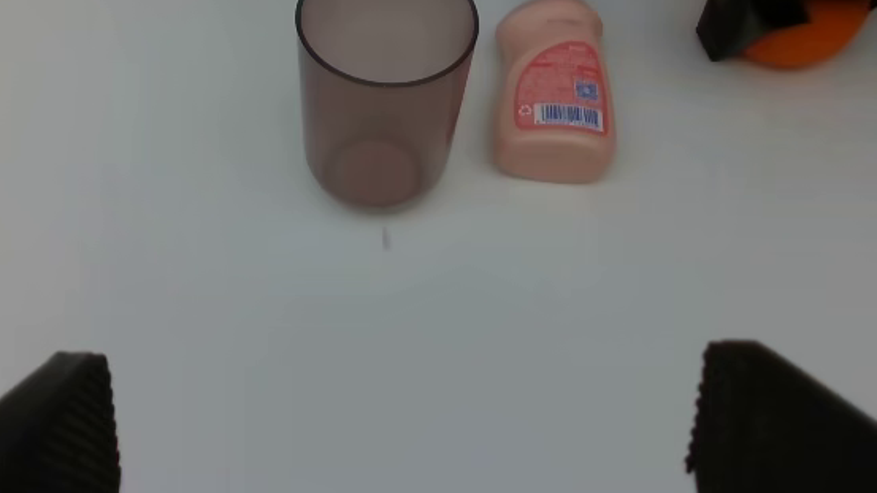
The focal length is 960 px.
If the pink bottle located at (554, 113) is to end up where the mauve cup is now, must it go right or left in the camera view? left
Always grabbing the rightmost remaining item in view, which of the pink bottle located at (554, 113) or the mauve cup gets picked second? the mauve cup
